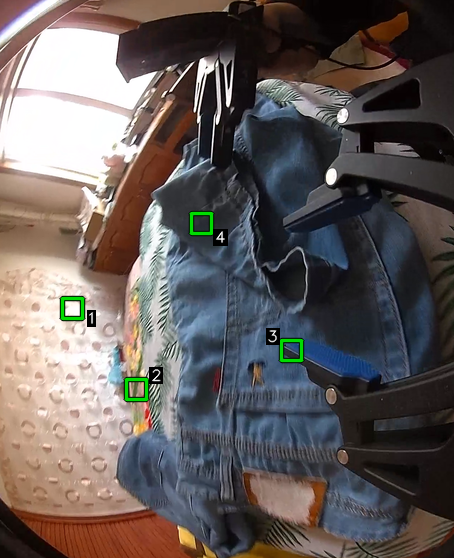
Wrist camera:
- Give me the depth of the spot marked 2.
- about 1.075m
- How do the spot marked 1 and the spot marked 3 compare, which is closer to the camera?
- the spot marked 3
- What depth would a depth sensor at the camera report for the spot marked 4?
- about 0.214m
